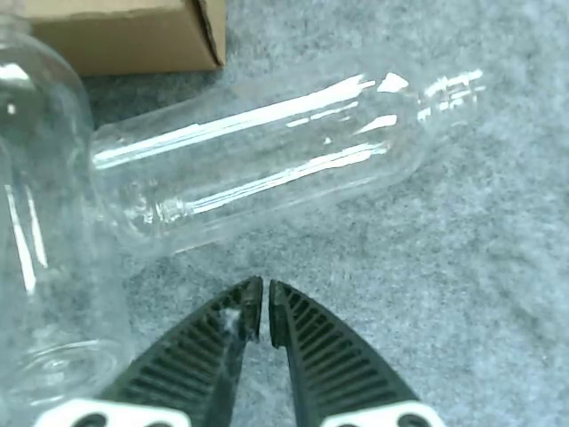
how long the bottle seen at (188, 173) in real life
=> 142 mm
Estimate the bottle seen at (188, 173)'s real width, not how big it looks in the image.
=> 49 mm
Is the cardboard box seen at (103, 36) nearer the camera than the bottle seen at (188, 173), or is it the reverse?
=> The cardboard box
